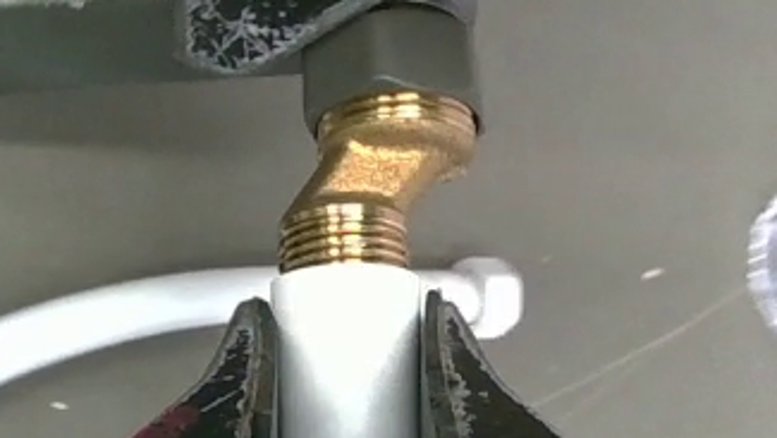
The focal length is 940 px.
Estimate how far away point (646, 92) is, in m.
0.347
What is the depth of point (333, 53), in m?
0.146
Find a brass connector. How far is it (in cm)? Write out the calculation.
Location: (393, 144)
Opposite edges: (351, 262), (413, 91)
Apparent span = sqrt((413 - 351)**2 + (262 - 91)**2) = 182 px
Actual span ~ 2.8 cm
Depth = focal length * actual span / apparent span = 940 * 2.8 / 182 = 14.5 cm
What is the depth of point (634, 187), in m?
0.340
